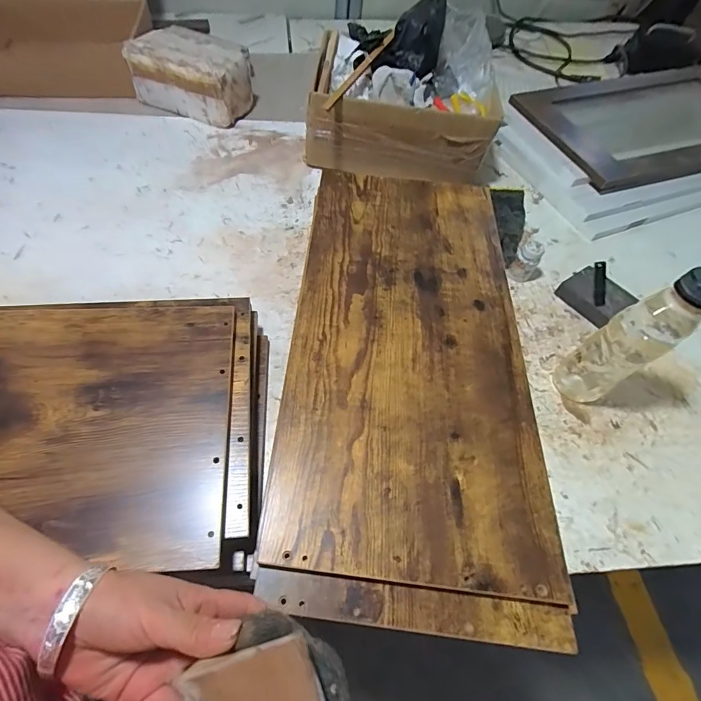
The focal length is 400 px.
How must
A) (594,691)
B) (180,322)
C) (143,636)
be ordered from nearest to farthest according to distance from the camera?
(143,636), (180,322), (594,691)

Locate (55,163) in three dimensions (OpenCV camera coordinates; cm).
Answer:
(-55.7, -35.0, 69.9)

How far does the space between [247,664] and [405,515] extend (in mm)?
212

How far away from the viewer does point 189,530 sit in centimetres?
32.2

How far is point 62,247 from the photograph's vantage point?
1.939 feet

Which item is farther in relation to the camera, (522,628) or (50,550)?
(522,628)

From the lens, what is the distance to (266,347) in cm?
51.5

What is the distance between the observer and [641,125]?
0.910 m

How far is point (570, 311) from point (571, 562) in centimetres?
36.1

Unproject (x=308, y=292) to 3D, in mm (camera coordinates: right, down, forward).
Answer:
(-59, -74, 517)

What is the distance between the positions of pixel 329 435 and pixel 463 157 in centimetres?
56.1

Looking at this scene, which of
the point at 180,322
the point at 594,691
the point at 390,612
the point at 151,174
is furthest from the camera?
the point at 594,691

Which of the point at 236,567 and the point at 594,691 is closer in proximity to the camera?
the point at 236,567

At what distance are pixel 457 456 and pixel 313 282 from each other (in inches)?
10.87

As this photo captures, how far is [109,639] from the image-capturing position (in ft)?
0.685

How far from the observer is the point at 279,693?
19.0 cm

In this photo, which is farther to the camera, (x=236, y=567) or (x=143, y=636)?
(x=236, y=567)

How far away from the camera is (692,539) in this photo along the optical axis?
47.2 cm

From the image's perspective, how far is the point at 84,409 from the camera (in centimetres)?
36.7

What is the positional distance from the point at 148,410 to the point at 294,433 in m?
0.149

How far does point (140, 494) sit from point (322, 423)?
0.185 metres

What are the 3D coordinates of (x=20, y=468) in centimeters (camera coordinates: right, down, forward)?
(-30.3, 10.8, 33.0)

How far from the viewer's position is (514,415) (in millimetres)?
454
